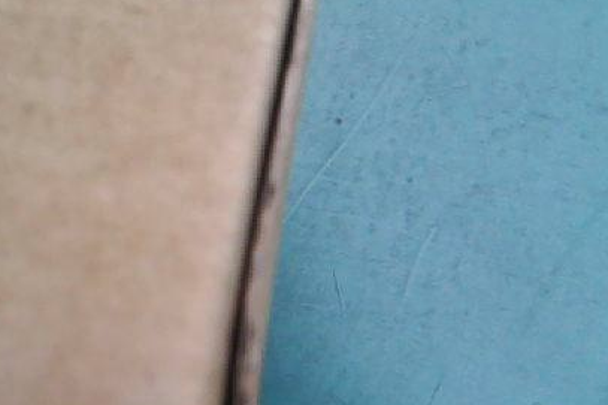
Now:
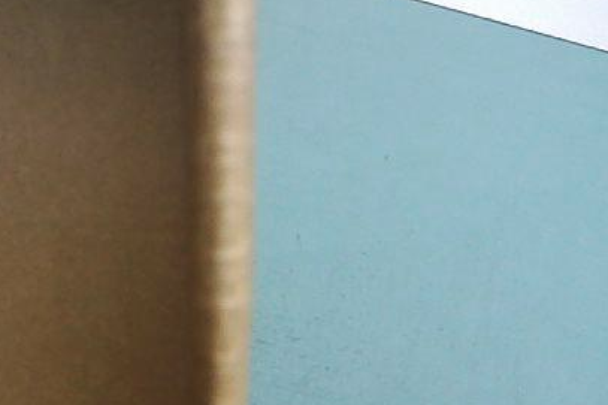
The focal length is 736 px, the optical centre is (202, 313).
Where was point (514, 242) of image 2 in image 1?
out of view
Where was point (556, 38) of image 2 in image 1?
out of view
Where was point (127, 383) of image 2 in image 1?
out of view
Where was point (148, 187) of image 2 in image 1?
out of view
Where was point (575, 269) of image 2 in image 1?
out of view
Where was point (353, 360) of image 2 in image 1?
out of view
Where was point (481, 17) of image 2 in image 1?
out of view
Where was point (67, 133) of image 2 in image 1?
out of view
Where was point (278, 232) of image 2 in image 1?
out of view
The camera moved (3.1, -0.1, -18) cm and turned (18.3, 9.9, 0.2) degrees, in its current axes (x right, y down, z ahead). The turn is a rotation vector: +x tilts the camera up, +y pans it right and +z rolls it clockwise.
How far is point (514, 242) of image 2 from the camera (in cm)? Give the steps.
Match in image 1: out of view, so can't triangulate
Depth ~ 48.8 cm
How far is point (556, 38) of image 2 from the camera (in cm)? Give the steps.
Match in image 1: out of view, so can't triangulate
Depth ~ 55.1 cm
